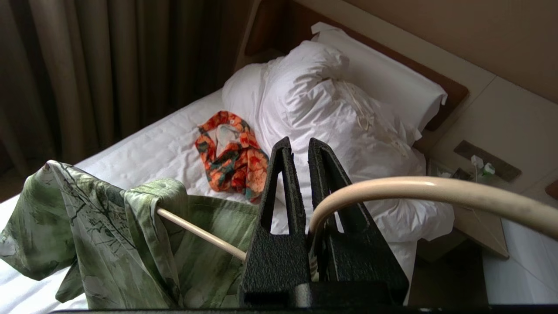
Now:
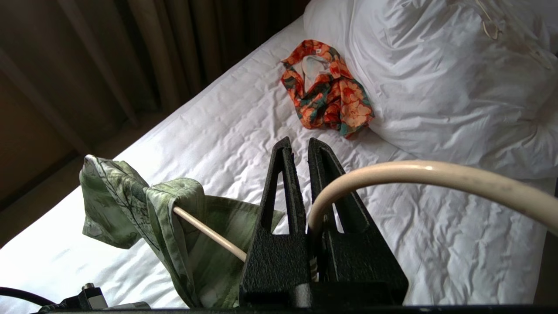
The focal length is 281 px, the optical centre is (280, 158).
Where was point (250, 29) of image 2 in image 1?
[173, 92]
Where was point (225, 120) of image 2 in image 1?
[132, 177]
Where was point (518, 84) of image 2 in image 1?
[383, 165]
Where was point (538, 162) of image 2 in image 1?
[401, 228]
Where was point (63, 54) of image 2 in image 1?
out of view
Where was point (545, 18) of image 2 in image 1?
[401, 119]
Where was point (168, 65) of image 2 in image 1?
[78, 115]
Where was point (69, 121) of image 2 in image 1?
out of view
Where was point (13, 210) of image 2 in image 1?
out of view
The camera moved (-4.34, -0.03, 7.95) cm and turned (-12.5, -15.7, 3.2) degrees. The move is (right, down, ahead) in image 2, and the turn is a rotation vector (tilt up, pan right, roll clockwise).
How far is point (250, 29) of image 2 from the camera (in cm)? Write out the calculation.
Match in image 1: (173, 92)
Lens distortion: small
With the camera's turn undone = (173, 92) rotated by (12.5, 15.7, -3.2) degrees = (245, 34)
Parallax in x = 245 - 250 = -5 px, too small to triangulate
Depth ≈ 193.1 cm
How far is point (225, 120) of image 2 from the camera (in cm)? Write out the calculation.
Match in image 1: (132, 177)
Lens distortion: small
With the camera's turn undone = (132, 177) rotated by (12.5, 15.7, -3.2) degrees = (219, 122)
Parallax in x = 219 - 225 = -6 px, too small to triangulate
Depth ≈ 97.3 cm
